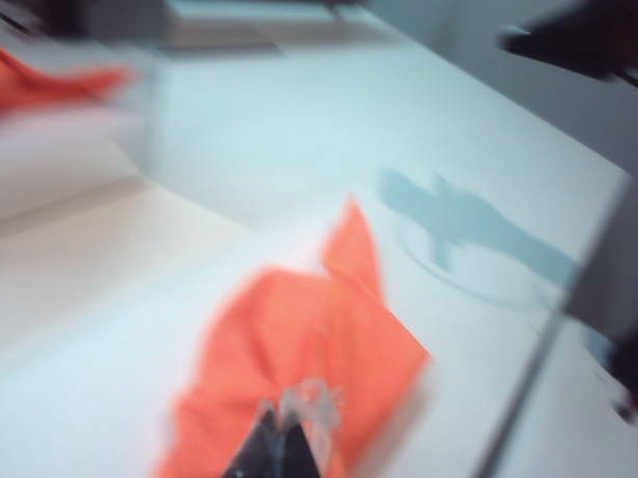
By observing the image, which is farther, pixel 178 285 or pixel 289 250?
pixel 289 250

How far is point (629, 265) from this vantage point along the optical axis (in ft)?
2.17

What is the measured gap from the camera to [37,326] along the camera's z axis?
28.5cm

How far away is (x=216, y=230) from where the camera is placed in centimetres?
40.4

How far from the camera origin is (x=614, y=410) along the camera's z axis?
1.395 feet

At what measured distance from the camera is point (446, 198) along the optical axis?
0.60 meters

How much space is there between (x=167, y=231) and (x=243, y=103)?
0.27 meters

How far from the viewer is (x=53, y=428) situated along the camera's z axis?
0.25m

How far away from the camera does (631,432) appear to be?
411mm

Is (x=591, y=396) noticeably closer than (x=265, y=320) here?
No

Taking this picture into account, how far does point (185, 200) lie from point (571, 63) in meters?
0.33

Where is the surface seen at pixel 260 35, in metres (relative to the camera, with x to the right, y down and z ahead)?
(-0.097, -0.337, 0.785)

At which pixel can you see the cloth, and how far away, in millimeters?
(307, 356), 276 millimeters

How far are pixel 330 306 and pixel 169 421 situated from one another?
0.377ft

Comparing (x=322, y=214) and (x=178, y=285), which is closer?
(x=178, y=285)

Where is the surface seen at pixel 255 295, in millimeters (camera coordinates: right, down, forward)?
(-41, 36, 301)

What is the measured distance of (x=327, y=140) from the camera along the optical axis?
60.3 cm

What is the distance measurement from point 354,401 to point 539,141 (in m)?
0.81
